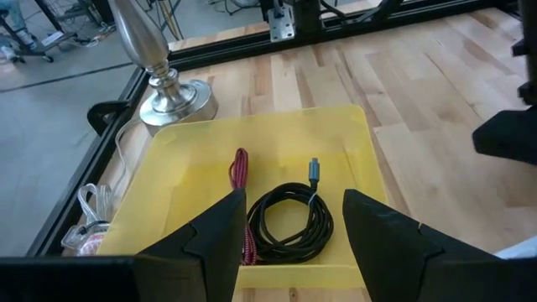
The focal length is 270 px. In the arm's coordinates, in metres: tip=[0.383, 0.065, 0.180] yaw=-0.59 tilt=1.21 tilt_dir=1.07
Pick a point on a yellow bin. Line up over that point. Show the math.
Yellow bin: at (185, 193)
Where the gripper would land: below the image
Gap right in the image ≈ -0.170 m
Gap up in the image ≈ 0.178 m
Image right, in the arm's axes = (cos(yaw), sin(yaw)) = (cos(-0.59), sin(-0.59)) = (0.831, -0.556)
Image up, in the arm's axes = (-sin(yaw), cos(yaw)) = (0.556, 0.831)
Move = gap right × image right + gap up × image up = -0.170 × (0.831, -0.556) + 0.178 × (0.556, 0.831) = (-0.042, 0.242) m
New position = tip + move = (0.383, 0.065) + (-0.042, 0.242) = (0.341, 0.307) m
Length of the move = √((-0.042)² + 0.242²) = 0.246 m
Lined up already (within 0.02 m)? 0.246 ≥ 0.02, so no
